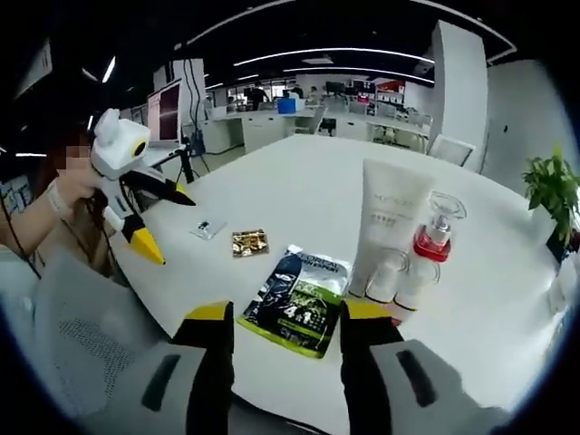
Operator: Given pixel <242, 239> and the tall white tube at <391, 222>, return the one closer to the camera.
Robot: tall white tube at <391, 222>
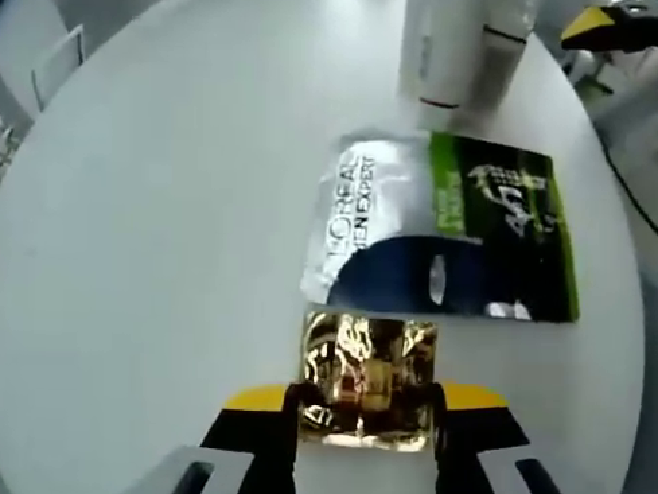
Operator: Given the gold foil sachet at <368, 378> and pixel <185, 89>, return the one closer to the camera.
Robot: gold foil sachet at <368, 378>
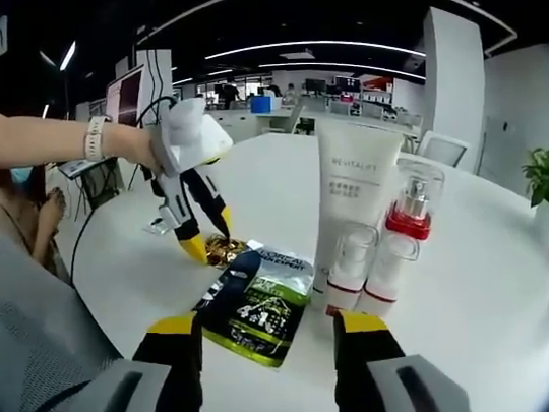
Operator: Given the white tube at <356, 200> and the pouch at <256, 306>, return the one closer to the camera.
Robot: white tube
